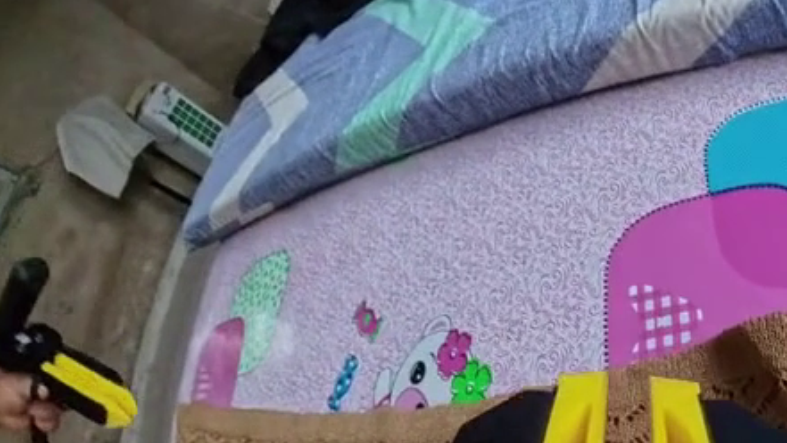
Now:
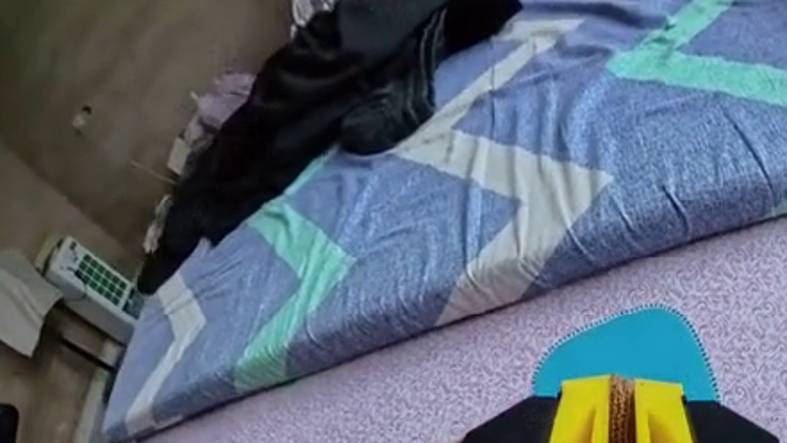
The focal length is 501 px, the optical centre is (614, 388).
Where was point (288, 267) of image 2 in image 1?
[410, 38]
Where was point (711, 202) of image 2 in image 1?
out of view
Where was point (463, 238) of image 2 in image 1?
out of view
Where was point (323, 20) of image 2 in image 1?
out of view
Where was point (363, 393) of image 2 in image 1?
[488, 162]
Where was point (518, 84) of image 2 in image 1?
out of view
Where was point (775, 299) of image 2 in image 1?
out of view
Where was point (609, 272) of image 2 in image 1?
out of view
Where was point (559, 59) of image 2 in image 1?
out of view
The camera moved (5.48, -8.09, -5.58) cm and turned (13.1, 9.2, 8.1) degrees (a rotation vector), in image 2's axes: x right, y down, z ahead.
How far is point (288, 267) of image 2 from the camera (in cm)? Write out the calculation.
Same point in image 1: (410, 38)
Lens distortion: too large to triangulate
Estimated depth ≈ 49.0 cm
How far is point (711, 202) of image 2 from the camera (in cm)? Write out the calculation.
Same point in image 1: out of view, so can't triangulate
Estimated depth ≈ 36.0 cm
